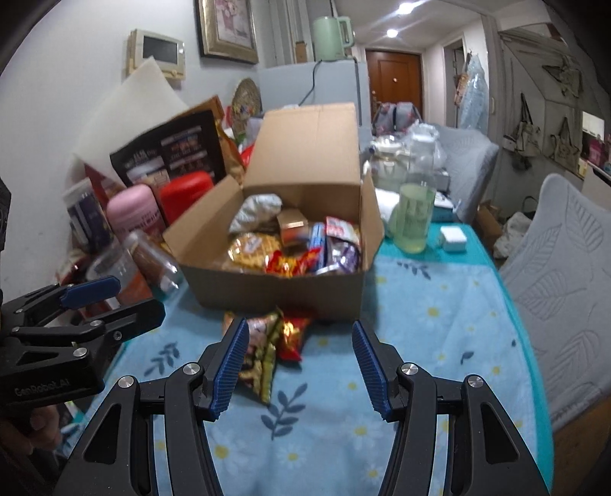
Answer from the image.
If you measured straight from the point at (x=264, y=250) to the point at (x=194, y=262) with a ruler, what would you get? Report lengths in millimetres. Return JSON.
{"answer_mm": 113}
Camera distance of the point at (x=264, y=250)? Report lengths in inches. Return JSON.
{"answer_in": 15}
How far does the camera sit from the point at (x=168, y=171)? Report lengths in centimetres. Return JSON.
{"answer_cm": 40}
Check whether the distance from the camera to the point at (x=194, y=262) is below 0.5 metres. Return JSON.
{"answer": true}
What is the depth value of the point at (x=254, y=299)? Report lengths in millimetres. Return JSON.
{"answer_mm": 280}
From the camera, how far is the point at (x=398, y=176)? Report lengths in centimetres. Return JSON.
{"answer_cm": 48}
